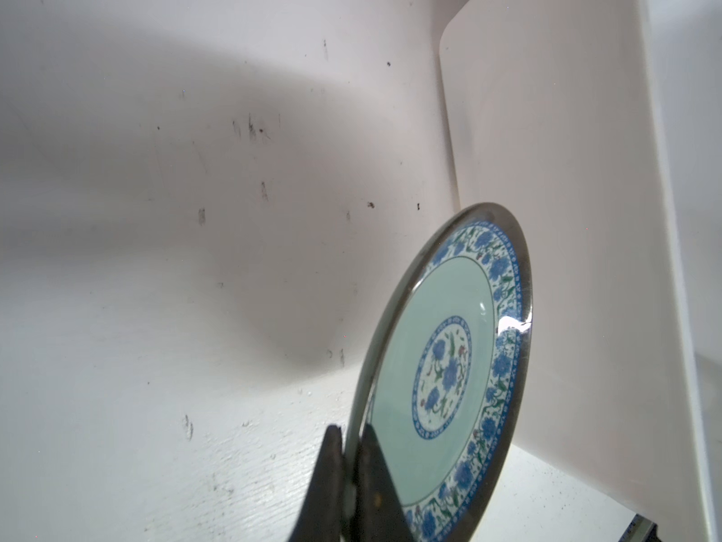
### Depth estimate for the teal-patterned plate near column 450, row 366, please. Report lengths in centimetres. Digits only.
15.1

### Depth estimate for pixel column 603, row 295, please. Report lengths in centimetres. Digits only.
19.1

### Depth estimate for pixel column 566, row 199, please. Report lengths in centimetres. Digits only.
20.1

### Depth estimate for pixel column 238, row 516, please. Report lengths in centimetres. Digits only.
17.2

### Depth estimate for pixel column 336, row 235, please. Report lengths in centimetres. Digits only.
21.5

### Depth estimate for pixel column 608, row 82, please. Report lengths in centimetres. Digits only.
17.0

